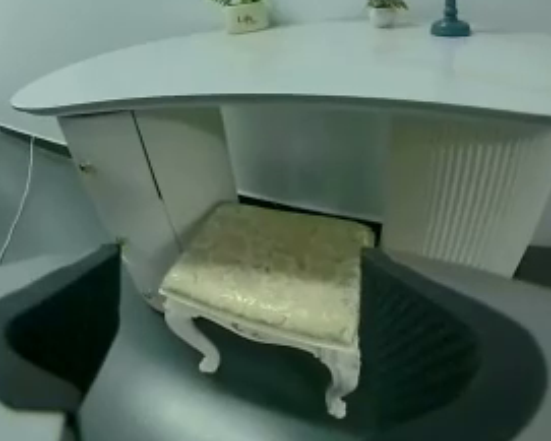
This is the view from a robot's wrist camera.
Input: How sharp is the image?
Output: Slightly blurry and low resolution
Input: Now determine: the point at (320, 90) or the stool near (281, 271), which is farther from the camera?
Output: the stool near (281, 271)
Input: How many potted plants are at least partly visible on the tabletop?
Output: There are two potted plants partly visible.
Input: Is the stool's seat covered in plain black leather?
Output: No, the seat is covered in a shiny, pale yellowish patterned fabric.
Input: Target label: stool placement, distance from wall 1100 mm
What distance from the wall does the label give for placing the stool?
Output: The label gives a distance of 1100 mm from the wall.
